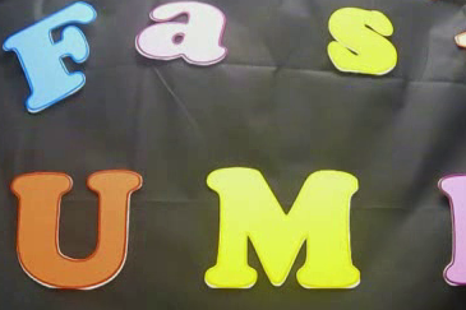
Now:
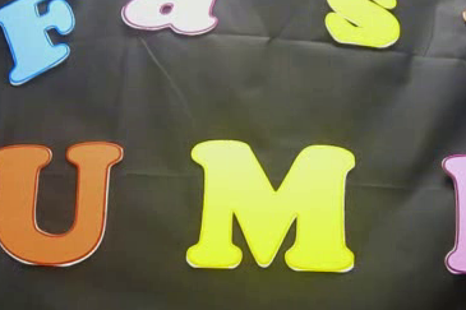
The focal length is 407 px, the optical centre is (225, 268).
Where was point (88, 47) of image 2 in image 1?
[103, 76]
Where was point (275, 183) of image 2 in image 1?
[285, 207]
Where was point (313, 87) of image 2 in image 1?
[317, 114]
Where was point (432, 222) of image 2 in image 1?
[430, 239]
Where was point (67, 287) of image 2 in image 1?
[90, 309]
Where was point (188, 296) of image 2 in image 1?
out of view
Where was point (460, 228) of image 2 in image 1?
[456, 244]
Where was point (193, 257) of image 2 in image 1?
[211, 278]
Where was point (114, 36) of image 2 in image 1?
[128, 65]
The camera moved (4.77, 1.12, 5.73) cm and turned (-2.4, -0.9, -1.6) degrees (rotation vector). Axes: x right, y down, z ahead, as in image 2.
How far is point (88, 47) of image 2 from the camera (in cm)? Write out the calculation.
In image 1: (103, 76)
Lens distortion: too large to triangulate
Depth ≈ 74.9 cm
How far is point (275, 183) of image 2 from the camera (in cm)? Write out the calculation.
In image 1: (285, 207)
Lens distortion: too large to triangulate
Depth ≈ 78.5 cm
